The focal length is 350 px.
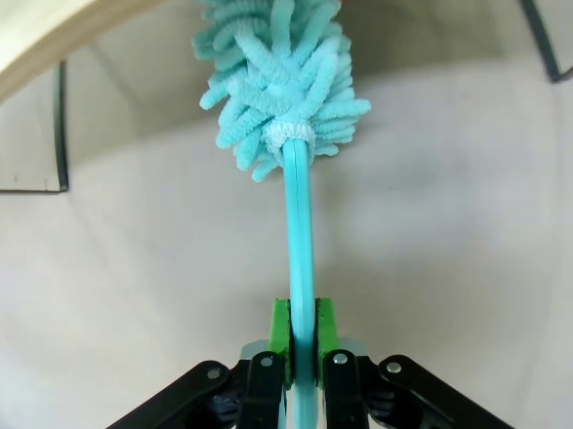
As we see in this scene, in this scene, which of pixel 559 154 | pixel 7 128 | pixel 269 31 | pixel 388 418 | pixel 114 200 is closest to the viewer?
pixel 388 418

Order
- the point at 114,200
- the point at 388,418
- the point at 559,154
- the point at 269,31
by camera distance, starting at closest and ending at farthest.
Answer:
the point at 388,418 → the point at 269,31 → the point at 559,154 → the point at 114,200

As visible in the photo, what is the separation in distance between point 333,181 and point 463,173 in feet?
0.270

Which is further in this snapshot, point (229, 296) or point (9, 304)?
point (9, 304)

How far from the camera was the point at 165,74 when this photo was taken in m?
0.247

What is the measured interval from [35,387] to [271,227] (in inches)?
14.99

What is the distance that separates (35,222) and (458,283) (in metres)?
0.376

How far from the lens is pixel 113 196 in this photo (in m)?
0.263

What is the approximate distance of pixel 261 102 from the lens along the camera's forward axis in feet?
0.443

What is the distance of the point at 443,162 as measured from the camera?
0.200 meters

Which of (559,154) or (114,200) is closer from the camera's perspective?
(559,154)

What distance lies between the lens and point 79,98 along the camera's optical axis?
0.271 metres

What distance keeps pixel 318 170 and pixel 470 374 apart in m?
0.176

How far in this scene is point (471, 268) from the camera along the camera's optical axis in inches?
7.85

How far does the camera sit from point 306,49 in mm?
134

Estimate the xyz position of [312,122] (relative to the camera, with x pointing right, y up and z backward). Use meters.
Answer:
(0.011, 0.039, -0.146)

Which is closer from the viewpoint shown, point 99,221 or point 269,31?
point 269,31

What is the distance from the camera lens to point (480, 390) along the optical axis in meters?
0.200

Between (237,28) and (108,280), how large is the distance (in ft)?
0.766

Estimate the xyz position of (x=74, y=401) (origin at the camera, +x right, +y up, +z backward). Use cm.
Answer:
(-23.5, -20.8, -30.2)

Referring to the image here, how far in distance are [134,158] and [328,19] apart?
0.615ft

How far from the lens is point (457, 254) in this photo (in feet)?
0.661

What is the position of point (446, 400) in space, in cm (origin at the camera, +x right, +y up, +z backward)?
(4.5, -5.2, -8.3)
